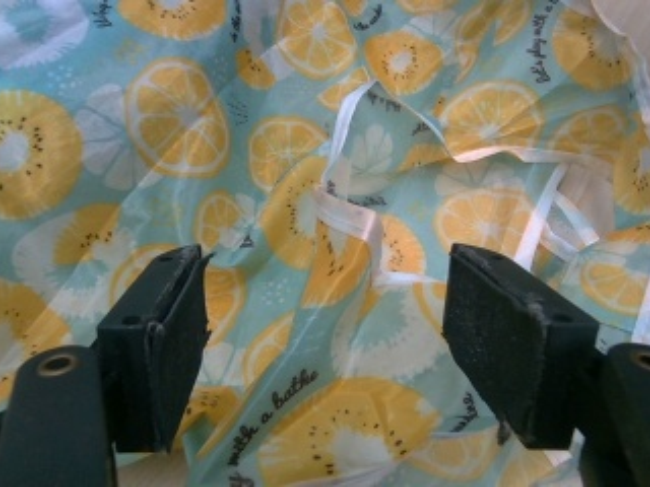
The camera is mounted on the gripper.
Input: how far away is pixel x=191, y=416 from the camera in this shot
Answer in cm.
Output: 15.4
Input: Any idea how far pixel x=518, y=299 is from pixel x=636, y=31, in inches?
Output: 15.6
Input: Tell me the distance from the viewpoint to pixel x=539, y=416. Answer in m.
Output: 0.075
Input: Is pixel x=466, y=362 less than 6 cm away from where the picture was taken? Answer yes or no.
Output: No.
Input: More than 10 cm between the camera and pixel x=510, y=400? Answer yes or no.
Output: No.
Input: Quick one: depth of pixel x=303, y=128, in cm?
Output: 22.1
